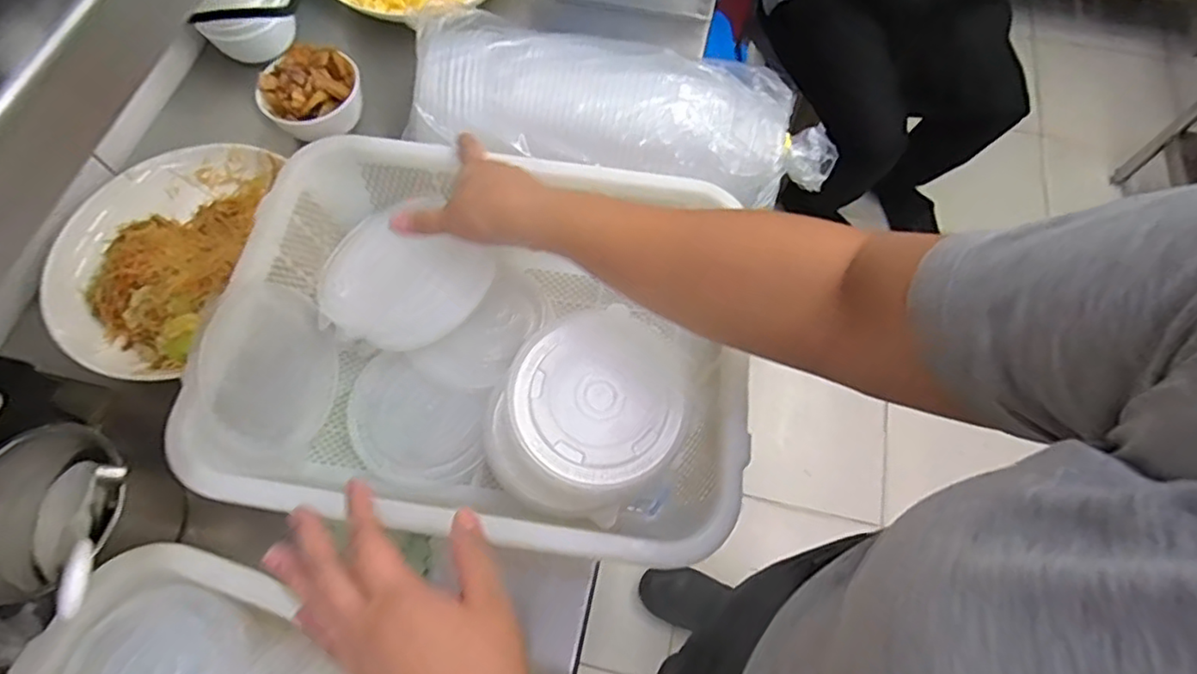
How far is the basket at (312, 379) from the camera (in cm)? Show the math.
Edge pixels: (185, 364), (749, 446)
True size: about 47.3 cm
Size in pixels = sqrt((749 - 185)^2 + (446 - 364)^2) = 570 px
Focal length: about 610 px
Distance from the camera = focal length * true size / size in pixels = 610 * 47.3 / 570 = 50.6 cm
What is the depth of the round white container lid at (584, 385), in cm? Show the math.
Edge pixels: (595, 309), (595, 489)
True size: about 13.6 cm
Size in pixels = 489 - 309 = 180 px
Distance from the camera = focal length * true size / size in pixels = 610 * 13.6 / 180 = 46.1 cm
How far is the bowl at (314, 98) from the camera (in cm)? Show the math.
Edge pixels: (253, 94), (362, 93)
True size: about 11.7 cm
Size in pixels = sqrt((362 - 253)^2 + (94 - 93)^2) = 109 px
Distance from the camera = focal length * true size / size in pixels = 610 * 11.7 / 109 = 65.5 cm
